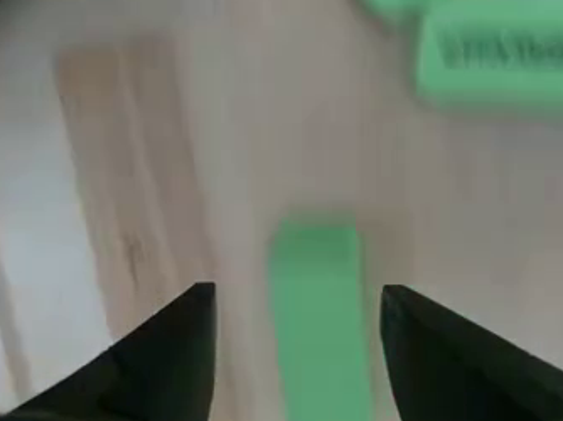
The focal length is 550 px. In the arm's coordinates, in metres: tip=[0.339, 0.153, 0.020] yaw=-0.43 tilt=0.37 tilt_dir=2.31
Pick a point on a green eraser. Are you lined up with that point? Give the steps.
Green eraser: pixel (317, 271)
Where the gripper would land: (324, 271)
Gap right in the picture: about -0.001 m
Gap up in the picture: about 0.000 m
Picture right, in the arm's axes = (cos(yaw), sin(yaw)) = (cos(-0.43), sin(-0.43)) = (0.909, -0.417)
Picture up, in the arm's axes = (-sin(yaw), cos(yaw)) = (0.417, 0.909)
Move = gap right * picture right + gap up * picture up = -0.001 * (0.909, -0.417) + 0.000 * (0.417, 0.909) = (-0.001, 0.000) m
New position = tip + move = (0.339, 0.153) + (-0.001, 0.000) = (0.338, 0.153) m
Length of the move = sqrt((-0.001)^2 + 0.000^2) = 0.001 m
Lined up (within 0.02 m)? 0.001 < 0.02, so yes
